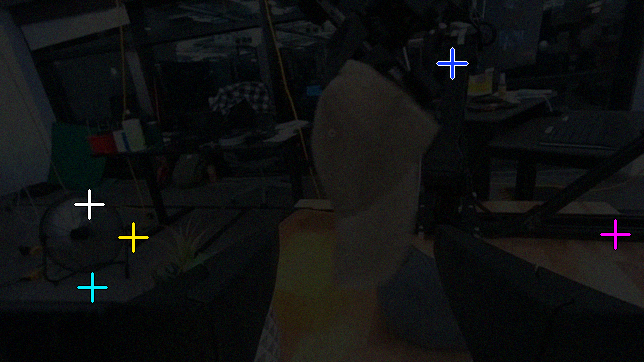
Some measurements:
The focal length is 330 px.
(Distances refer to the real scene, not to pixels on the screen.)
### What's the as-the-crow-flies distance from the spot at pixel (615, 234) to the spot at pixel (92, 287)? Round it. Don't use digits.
Two hundred seventy-six centimetres.

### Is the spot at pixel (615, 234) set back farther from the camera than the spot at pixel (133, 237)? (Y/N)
N.

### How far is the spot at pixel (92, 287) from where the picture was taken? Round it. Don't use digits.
Two hundred twenty-two centimetres.

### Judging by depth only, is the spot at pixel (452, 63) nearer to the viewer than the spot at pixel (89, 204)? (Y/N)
Y.

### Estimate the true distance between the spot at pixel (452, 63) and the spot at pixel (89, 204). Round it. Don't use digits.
Two hundred sixty centimetres.

